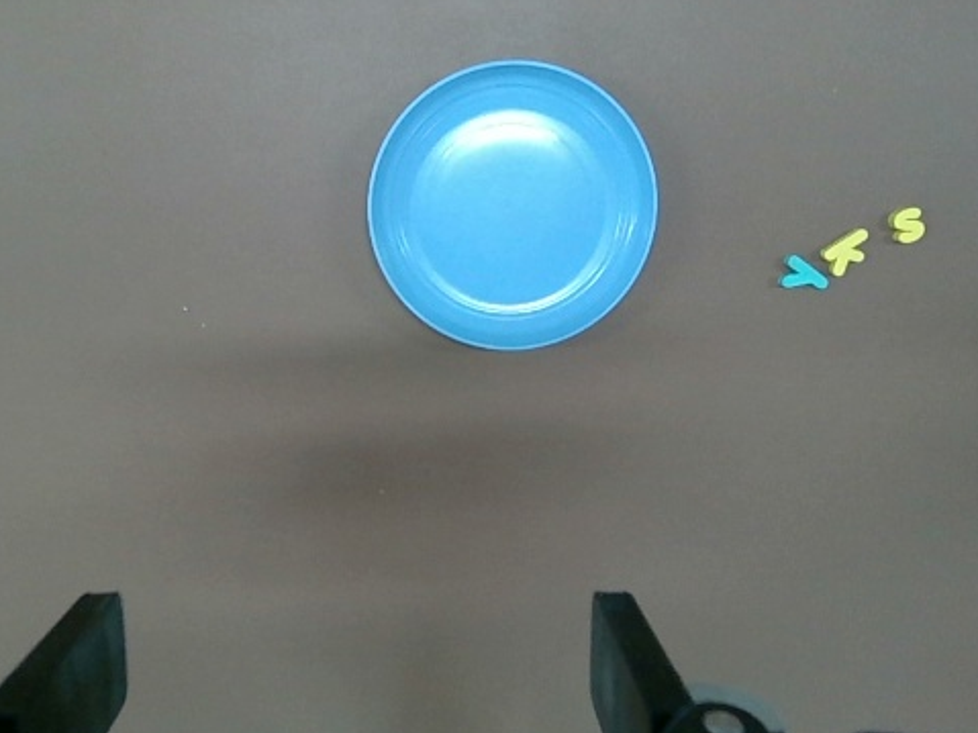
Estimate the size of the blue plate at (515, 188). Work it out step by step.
Physical span ≈ 19.7 cm
Edges: (512, 62), (512, 350)
Span in the image = 350 − 62 = 288 px
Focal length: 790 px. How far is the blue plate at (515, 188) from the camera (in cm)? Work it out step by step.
Depth = focal length × physical span ÷ span in the image = 790 × 19.7 ÷ 288 = 54.0 cm
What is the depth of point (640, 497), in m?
0.601
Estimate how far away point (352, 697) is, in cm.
63.6
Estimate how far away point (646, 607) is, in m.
0.617
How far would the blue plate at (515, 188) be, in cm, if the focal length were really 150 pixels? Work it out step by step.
Depth = focal length × physical span ÷ span in the image = 150 × 19.7 ÷ 288 = 10.3 cm
